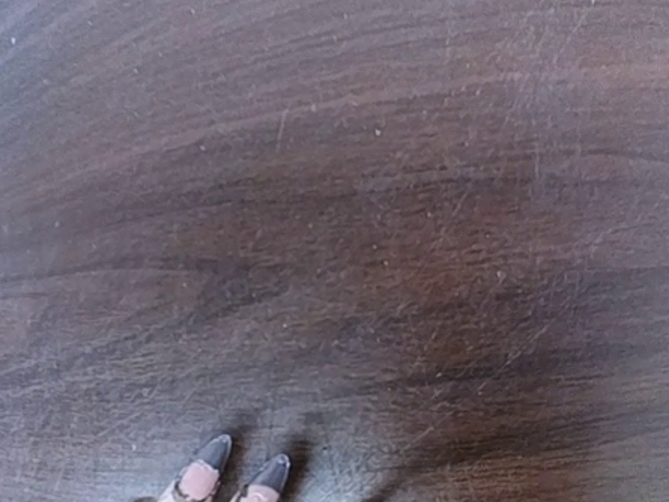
> I'm checking: the surface at (582, 241) further than 0.081 metres from the camera?
yes
> Can you tell me whether the surface at (472, 454) or the surface at (170, 3) is closer to the camera?
surface at (472, 454)
> What distance is the surface at (215, 343) from the camera at? Report lengths in metres. Leave out the unit.
0.144
> How much is the distance from the surface at (582, 241) to the surface at (170, 3)? Report lengths in metres. Leave out the unit.
0.157
> Check: the surface at (457, 359) nearer than 0.29 metres to camera?
yes
> Give me the range from the camera to the surface at (541, 131). Report lengths in metres. Leave out the unit.
0.125
